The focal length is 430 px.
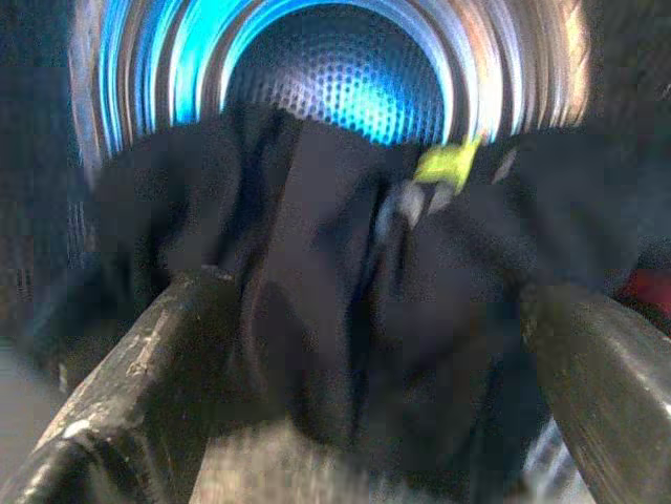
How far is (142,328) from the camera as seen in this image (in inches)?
2.65

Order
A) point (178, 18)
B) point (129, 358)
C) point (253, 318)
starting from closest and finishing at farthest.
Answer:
point (129, 358) < point (253, 318) < point (178, 18)

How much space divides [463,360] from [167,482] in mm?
72

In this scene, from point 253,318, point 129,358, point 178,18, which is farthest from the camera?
point 178,18

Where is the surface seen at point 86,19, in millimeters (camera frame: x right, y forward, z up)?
(-275, 464, 253)

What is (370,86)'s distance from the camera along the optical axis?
57.1cm

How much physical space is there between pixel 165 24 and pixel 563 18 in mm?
472

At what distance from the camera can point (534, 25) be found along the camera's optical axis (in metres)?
0.517

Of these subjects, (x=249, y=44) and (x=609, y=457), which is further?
(x=249, y=44)

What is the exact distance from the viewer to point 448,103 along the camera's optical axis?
572 millimetres

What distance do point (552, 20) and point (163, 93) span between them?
48.1 centimetres

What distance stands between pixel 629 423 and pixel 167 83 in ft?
1.935

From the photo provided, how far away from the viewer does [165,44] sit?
522mm

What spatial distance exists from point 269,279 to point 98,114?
1.619ft

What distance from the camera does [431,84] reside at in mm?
570

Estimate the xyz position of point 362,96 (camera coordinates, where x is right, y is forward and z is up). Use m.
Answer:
(0.031, 0.572, 0.208)

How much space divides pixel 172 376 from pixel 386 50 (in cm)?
58.2

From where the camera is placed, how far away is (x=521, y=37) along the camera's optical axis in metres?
0.528

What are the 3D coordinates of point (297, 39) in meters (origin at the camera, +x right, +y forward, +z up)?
(-0.055, 0.563, 0.280)

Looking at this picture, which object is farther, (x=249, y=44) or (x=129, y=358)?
(x=249, y=44)

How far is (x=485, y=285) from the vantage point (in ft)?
0.340

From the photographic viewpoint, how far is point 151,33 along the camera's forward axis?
0.510 metres

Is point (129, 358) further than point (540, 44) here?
No
